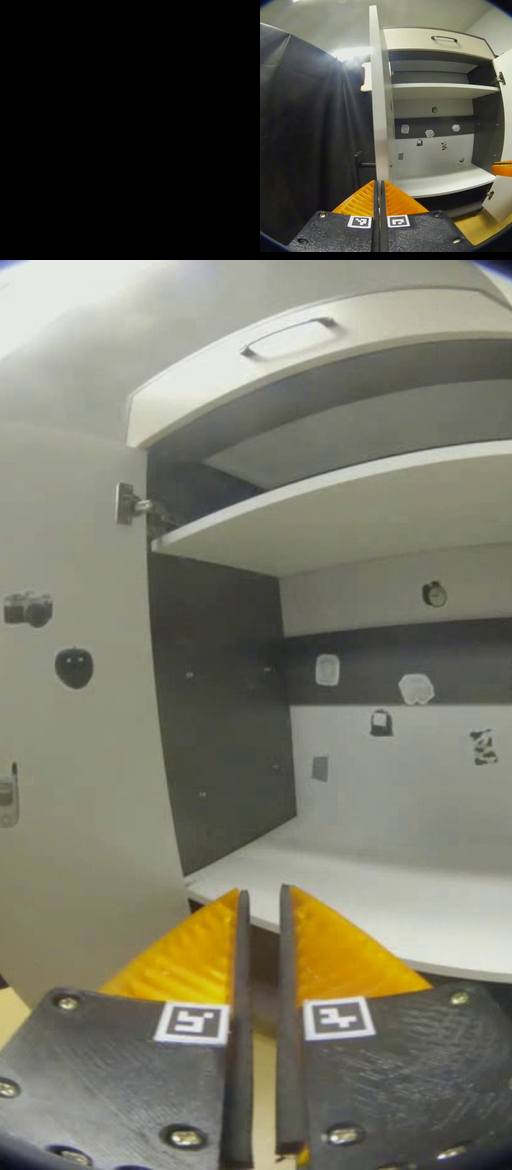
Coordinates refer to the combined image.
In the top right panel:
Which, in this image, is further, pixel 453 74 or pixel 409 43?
pixel 453 74

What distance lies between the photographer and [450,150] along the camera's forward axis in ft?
2.143

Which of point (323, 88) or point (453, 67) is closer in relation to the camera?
point (453, 67)

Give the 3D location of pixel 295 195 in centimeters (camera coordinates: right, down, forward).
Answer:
(-45.3, 40.8, 43.1)

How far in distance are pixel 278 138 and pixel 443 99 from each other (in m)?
0.849

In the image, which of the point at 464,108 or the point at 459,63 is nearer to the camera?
the point at 459,63

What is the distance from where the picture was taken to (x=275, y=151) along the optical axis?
369 mm

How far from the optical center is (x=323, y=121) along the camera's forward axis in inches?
29.27

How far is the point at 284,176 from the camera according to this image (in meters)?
0.391

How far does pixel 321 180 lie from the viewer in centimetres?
68.2

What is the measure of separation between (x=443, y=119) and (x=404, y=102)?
23.8 centimetres

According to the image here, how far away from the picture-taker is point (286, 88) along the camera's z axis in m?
0.428

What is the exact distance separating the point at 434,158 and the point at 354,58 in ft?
3.525

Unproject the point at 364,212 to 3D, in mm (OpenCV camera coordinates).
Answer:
(-16, 76, 76)

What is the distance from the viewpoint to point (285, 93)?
0.425 metres

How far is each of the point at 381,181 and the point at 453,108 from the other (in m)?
0.662

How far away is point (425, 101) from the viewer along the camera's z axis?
2.148 ft
